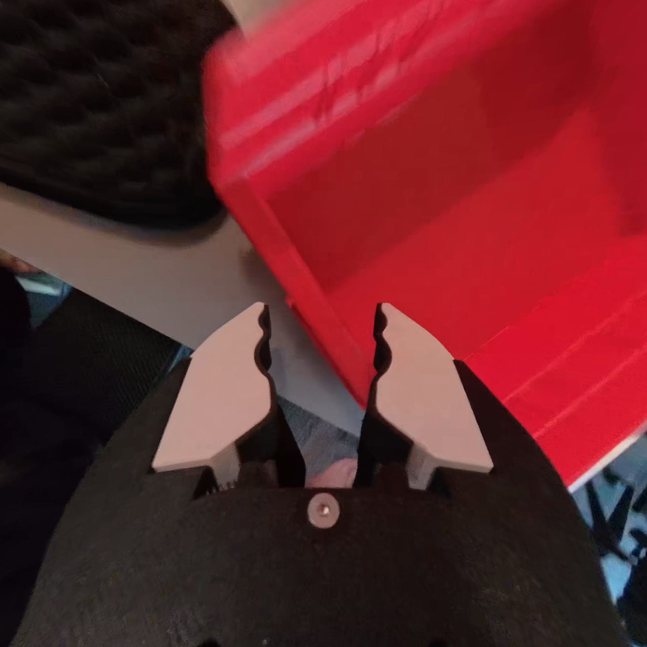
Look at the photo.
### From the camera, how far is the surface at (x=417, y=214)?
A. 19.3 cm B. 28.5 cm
A

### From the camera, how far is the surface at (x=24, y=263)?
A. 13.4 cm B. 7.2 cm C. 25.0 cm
C

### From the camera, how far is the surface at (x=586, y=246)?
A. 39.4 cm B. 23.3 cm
B

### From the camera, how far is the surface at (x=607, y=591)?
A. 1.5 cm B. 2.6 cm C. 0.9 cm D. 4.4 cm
D

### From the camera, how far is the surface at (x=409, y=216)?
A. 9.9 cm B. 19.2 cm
B

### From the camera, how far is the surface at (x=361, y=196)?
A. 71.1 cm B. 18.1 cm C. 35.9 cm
B

